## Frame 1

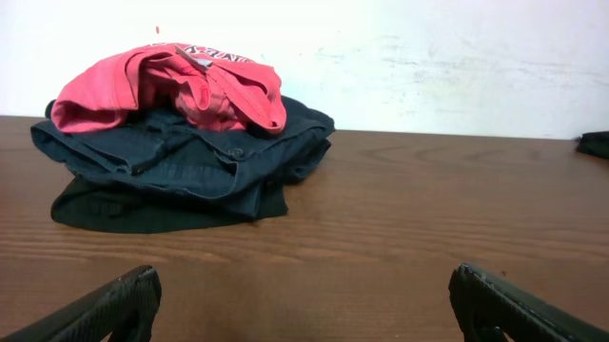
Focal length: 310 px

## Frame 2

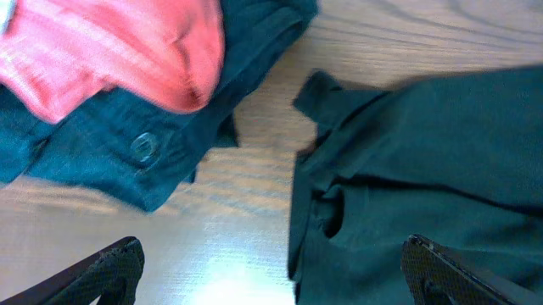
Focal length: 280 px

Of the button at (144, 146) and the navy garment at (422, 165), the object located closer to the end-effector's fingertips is the button.
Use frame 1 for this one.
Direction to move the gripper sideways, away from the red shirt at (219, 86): right.
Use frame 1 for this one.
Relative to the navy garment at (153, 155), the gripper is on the right.
